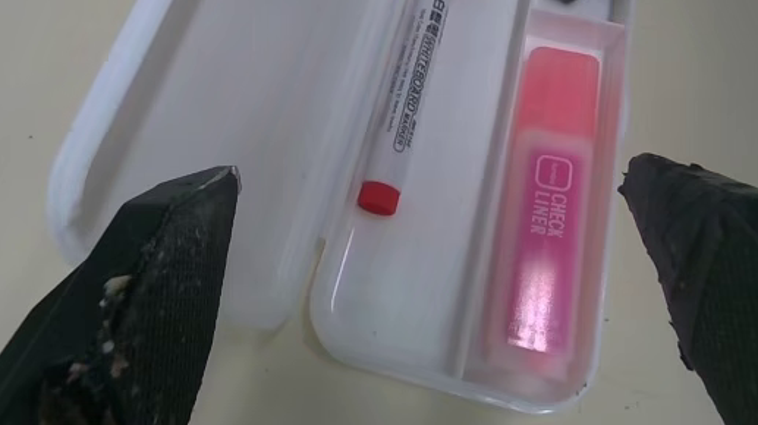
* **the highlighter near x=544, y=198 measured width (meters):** 0.028
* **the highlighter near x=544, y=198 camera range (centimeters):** 18.5
